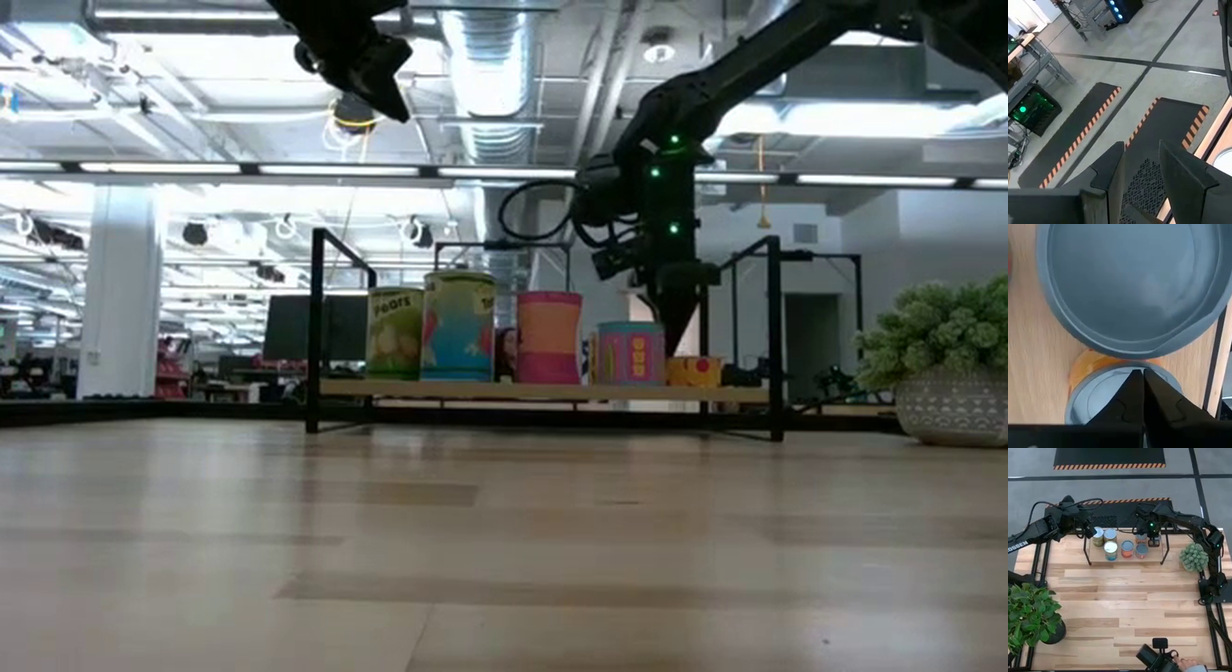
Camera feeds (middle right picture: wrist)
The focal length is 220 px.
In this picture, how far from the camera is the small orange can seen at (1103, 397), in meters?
Roughly 0.113 m.
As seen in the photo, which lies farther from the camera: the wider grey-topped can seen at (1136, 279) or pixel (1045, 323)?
My answer is pixel (1045, 323).
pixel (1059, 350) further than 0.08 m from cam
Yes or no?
yes
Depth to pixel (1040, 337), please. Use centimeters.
I'd estimate 12.9 cm.
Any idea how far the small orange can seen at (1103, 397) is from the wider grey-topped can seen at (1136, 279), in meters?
About 0.064 m apart.
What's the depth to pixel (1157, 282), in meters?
Approximately 0.076 m.
